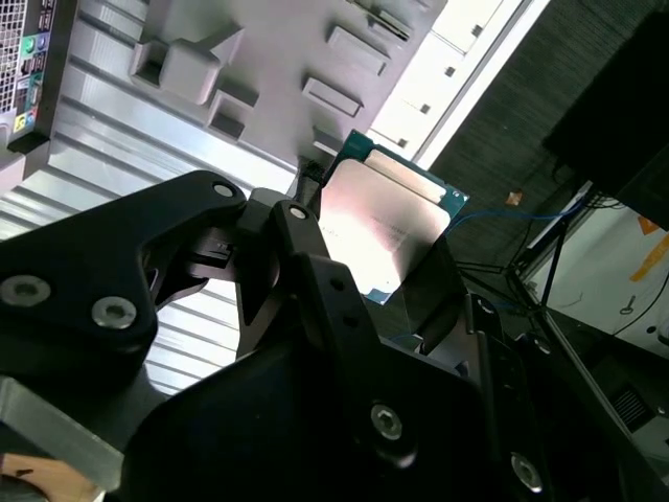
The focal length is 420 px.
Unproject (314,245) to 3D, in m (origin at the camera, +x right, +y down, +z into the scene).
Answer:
(-0.005, -0.001, 0.105)

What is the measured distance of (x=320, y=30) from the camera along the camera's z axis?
0.36 meters

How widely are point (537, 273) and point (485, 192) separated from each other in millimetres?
319

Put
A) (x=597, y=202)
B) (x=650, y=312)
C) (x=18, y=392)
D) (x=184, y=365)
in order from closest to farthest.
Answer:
1. (x=18, y=392)
2. (x=184, y=365)
3. (x=597, y=202)
4. (x=650, y=312)

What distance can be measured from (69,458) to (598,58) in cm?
145.4

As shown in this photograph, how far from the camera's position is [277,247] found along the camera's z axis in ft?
0.34

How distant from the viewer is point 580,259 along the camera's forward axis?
1.34 metres

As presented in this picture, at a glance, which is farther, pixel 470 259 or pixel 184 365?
pixel 470 259

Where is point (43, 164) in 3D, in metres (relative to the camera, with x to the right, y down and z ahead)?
(-0.282, -0.081, 0.399)

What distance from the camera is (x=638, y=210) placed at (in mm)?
971

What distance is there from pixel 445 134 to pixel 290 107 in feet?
0.52

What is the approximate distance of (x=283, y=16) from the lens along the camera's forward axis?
0.35 metres

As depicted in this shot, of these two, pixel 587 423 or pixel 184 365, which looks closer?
pixel 587 423

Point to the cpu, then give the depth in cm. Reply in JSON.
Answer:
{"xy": [389, 215], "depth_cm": 15.0}

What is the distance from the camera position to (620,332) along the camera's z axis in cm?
154.5

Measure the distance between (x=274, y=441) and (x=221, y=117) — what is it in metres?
0.36

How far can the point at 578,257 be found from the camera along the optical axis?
1341 millimetres

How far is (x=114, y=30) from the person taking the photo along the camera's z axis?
1.150 ft
